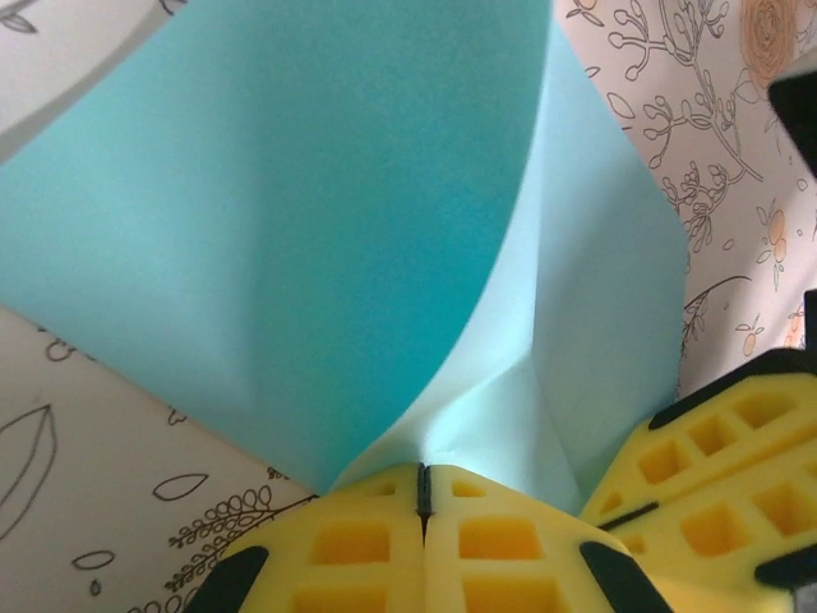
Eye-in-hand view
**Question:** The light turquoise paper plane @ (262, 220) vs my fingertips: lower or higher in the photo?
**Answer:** In the photo, the light turquoise paper plane @ (262, 220) appears higher than the fingertips.

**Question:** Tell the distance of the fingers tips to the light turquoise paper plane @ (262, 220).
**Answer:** Something like 2.2 in.

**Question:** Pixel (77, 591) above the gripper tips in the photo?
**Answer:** No.

